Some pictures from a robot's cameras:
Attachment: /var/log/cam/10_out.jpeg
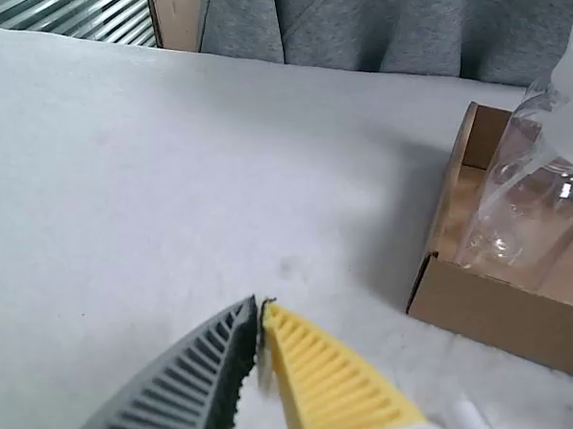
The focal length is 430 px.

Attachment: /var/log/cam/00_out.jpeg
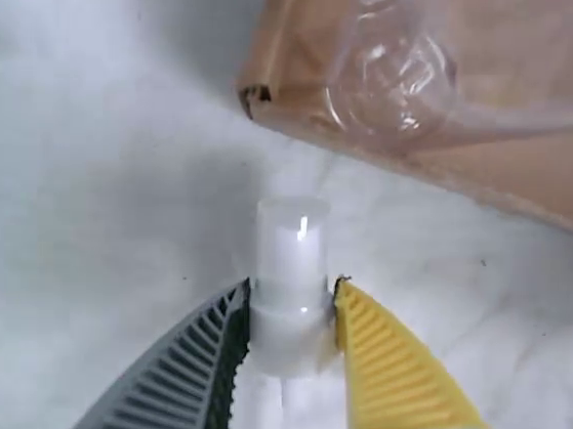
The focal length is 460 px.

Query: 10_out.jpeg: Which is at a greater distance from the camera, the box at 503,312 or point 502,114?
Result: point 502,114
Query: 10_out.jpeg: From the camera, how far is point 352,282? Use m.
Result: 0.262
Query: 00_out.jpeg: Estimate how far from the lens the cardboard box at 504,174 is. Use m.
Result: 0.148
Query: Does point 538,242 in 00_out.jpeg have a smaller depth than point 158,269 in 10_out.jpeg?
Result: Yes.
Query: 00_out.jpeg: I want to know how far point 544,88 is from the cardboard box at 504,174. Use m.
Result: 0.031
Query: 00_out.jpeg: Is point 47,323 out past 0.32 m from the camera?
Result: No.
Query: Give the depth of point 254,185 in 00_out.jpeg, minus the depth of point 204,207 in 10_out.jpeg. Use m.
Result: -0.161
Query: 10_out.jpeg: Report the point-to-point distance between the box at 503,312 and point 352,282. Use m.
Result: 0.084
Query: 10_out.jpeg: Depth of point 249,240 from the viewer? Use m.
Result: 0.285
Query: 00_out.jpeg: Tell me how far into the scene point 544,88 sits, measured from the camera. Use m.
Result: 0.150
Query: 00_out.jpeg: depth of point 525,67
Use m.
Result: 0.149
